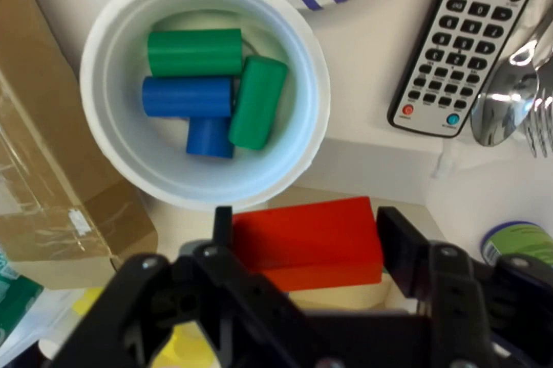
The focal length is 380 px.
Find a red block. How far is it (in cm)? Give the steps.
Pixel: (307, 244)
Edges: (301, 205), (312, 288)
Span in the image = √((312 - 301)² + (288 - 205)²) = 84 px
Physical span ≈ 3.4 cm
Distance = focal length × physical span / span in the image = 380 × 3.4 / 84 = 15.4 cm
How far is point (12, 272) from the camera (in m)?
0.37
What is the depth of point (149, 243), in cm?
31.2
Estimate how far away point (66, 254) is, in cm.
30.5
